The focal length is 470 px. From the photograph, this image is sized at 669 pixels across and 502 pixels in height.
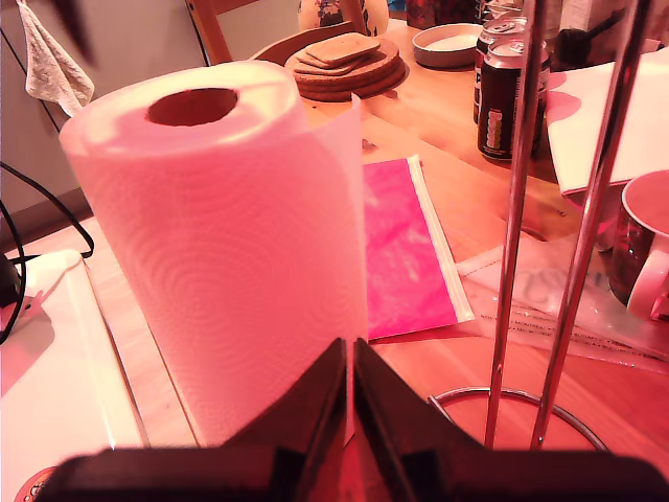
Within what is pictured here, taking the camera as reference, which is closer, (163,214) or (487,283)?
(163,214)

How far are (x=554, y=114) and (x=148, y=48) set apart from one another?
4.910ft

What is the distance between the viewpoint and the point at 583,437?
282 mm

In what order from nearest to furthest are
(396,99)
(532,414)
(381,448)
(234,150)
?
(381,448)
(234,150)
(532,414)
(396,99)

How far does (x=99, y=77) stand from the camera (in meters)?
1.553

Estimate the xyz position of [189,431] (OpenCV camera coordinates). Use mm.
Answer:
(-103, 120, 322)

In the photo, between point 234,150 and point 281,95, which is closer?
point 234,150

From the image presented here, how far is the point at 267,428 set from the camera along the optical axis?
0.084 metres

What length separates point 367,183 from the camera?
1.677 ft

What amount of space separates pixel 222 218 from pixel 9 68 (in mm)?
1724

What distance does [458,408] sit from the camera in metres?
0.307

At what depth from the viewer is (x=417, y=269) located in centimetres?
40.1

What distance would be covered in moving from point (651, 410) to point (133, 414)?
337 millimetres

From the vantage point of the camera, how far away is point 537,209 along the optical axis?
0.445m

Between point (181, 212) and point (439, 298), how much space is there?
24.4 centimetres

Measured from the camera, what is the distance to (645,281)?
0.949ft

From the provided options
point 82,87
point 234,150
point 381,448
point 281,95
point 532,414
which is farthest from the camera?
point 82,87

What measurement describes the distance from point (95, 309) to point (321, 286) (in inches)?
11.51

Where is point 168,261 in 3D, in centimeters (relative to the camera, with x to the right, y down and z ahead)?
(-6.9, 0.3, 18.8)

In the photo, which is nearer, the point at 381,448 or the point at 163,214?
the point at 381,448

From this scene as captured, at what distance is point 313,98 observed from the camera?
698mm

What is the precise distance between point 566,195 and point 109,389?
37.4cm

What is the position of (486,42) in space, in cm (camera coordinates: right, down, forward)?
(14.9, -21.7, 48.9)
